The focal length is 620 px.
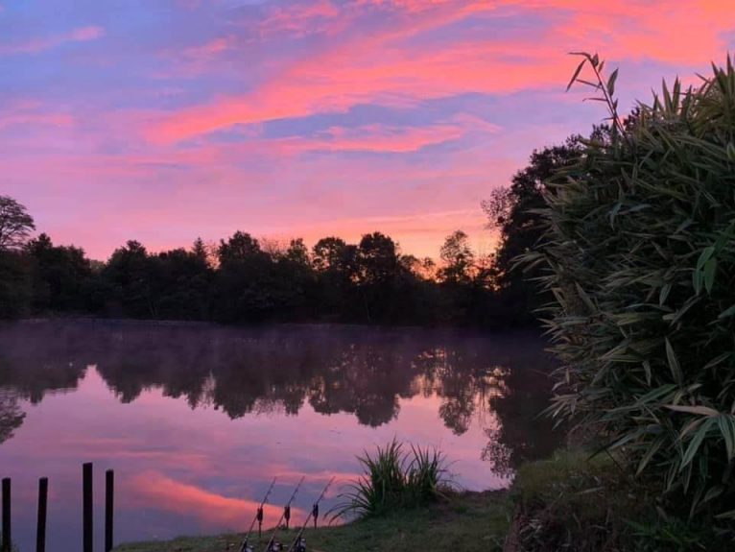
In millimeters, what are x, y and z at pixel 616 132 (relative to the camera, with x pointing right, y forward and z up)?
(1310, 3264, 757)

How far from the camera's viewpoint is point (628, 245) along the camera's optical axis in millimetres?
3139

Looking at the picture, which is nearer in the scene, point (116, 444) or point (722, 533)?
point (722, 533)

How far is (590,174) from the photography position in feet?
11.4

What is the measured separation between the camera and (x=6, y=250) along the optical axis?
49.7 meters

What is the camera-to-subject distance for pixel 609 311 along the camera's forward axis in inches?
119

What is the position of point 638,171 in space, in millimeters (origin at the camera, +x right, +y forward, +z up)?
(1349, 3086, 520)

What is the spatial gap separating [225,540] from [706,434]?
536cm

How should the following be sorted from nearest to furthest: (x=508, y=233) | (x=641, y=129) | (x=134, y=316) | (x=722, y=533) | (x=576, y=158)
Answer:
1. (x=722, y=533)
2. (x=641, y=129)
3. (x=576, y=158)
4. (x=508, y=233)
5. (x=134, y=316)

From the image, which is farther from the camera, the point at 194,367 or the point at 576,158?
the point at 194,367

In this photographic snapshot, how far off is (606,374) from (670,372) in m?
0.29

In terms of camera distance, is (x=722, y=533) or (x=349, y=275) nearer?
(x=722, y=533)

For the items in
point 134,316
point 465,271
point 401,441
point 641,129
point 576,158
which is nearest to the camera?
point 641,129

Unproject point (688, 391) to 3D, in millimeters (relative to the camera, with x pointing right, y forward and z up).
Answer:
(1327, 2564, -476)

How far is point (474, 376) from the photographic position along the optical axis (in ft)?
75.2

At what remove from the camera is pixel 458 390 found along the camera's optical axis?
64.8 feet

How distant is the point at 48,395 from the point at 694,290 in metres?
20.9

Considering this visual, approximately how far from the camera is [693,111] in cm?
310

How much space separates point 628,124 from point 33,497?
999 cm

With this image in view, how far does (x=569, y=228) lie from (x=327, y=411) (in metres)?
13.8

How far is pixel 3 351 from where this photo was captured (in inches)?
1288

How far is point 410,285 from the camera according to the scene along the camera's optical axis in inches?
1789

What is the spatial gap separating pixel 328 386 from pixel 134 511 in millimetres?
12278
